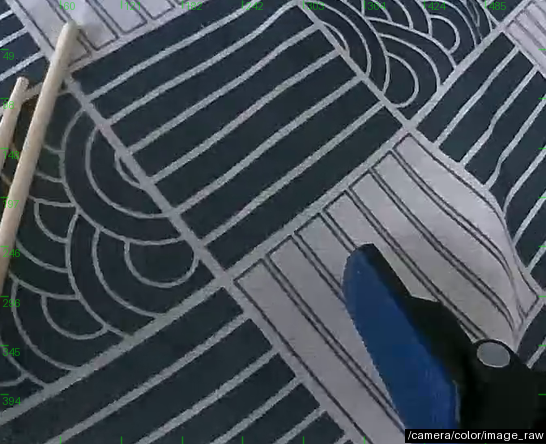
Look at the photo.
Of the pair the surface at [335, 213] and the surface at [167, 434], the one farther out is the surface at [335, 213].
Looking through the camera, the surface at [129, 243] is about 123 mm away.
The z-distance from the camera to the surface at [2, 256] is 114 mm.
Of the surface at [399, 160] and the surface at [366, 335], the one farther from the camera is the surface at [399, 160].
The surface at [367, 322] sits 109 mm from the camera.
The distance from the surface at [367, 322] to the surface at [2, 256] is 90 mm.
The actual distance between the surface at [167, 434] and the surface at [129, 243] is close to 50 mm.
